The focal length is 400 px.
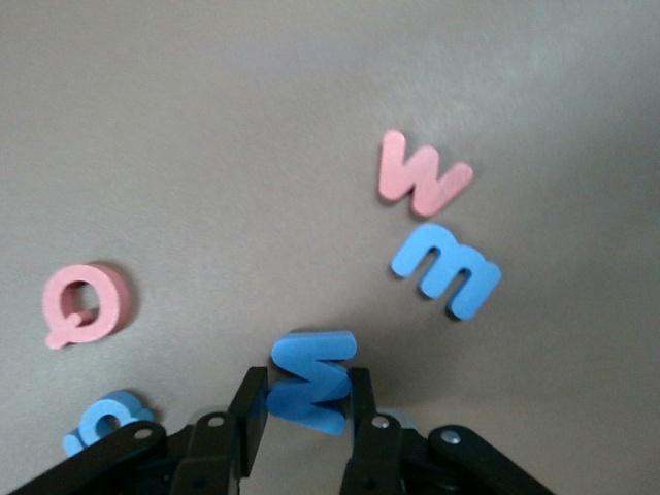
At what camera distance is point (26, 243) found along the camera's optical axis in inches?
6.57

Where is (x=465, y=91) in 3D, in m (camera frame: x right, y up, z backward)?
(0.050, 0.061, -0.152)

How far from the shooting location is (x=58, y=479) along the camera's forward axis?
9.6 cm

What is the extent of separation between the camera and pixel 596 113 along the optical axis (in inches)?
5.86

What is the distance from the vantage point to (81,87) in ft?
0.532

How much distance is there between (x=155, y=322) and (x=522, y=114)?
167 millimetres

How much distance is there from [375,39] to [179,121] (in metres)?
0.084

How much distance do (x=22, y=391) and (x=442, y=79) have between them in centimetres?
21.6

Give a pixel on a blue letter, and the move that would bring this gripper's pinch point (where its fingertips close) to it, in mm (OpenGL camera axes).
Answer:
(310, 381), offset (2, 14, 15)

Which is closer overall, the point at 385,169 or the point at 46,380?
the point at 385,169

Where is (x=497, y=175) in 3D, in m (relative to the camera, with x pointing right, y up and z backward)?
(0.063, 0.029, -0.152)

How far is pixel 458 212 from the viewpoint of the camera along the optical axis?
0.154m

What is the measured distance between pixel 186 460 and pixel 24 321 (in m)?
0.121

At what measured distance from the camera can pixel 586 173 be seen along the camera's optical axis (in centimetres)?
15.0

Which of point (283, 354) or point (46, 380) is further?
point (46, 380)

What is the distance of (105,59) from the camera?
0.161 meters

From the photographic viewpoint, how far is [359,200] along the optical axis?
0.156m
